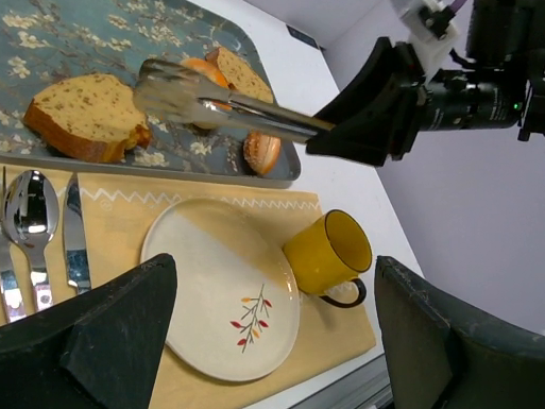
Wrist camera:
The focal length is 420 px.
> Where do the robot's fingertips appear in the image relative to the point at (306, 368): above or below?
above
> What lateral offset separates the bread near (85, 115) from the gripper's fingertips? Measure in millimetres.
188 left
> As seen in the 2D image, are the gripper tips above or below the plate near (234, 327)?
above
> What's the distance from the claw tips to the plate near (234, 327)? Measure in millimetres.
306
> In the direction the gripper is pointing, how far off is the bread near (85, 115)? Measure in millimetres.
240
